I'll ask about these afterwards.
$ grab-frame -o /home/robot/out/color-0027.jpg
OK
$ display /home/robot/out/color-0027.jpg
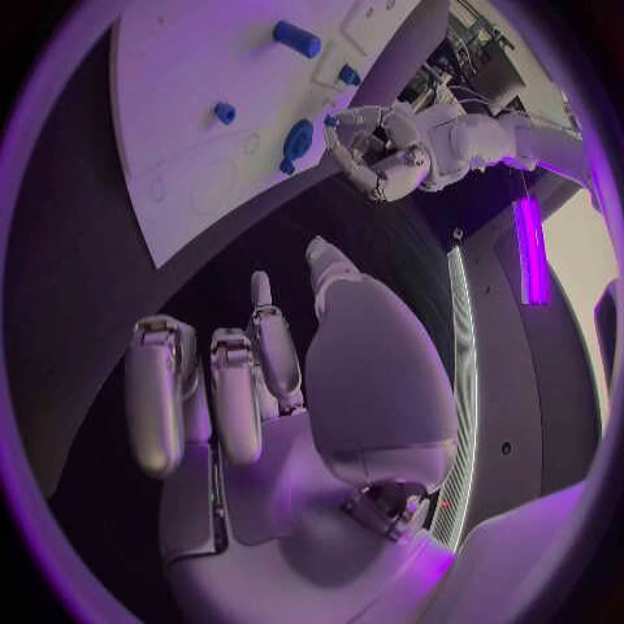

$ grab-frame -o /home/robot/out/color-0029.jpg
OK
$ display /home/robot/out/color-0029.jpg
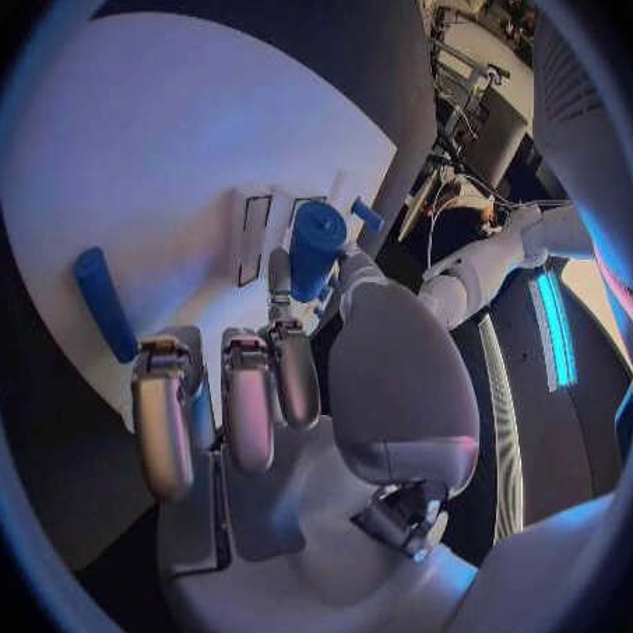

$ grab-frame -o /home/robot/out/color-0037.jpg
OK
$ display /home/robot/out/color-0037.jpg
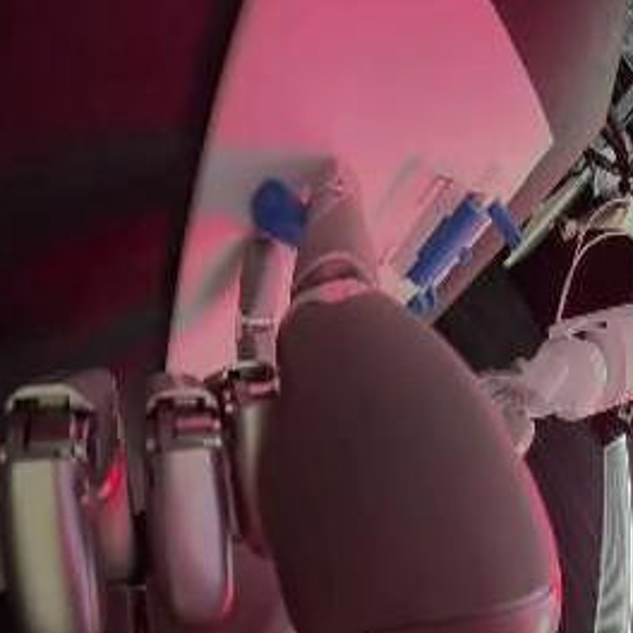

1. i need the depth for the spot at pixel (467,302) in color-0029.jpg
About 29.8 cm.
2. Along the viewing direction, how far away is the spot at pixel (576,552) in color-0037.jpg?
The camera is 134.5 cm from the spot at pixel (576,552) in color-0037.jpg.
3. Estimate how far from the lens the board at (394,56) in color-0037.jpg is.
Maybe 9.5 cm.
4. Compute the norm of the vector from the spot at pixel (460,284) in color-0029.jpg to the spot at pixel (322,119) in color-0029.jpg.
Roughly 32.6 cm.
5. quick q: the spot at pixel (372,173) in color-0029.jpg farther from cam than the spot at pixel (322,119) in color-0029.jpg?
Yes
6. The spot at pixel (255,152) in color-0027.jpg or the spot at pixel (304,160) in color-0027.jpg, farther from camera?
The spot at pixel (304,160) in color-0027.jpg is more distant.
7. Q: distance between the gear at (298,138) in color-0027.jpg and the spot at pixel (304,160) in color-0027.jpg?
About 10.0 cm.
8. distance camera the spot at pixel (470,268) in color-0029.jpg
Its depth is about 29.2 cm.
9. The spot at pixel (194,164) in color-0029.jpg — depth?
Depth: 6.6 cm.
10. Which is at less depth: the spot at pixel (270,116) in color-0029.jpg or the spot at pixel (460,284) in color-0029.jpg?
That's the spot at pixel (270,116) in color-0029.jpg.
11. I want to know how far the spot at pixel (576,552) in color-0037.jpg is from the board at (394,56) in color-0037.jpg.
About 230.0 cm apart.
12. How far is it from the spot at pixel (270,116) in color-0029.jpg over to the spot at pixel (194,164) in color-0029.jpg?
That's roughly 4.7 cm.
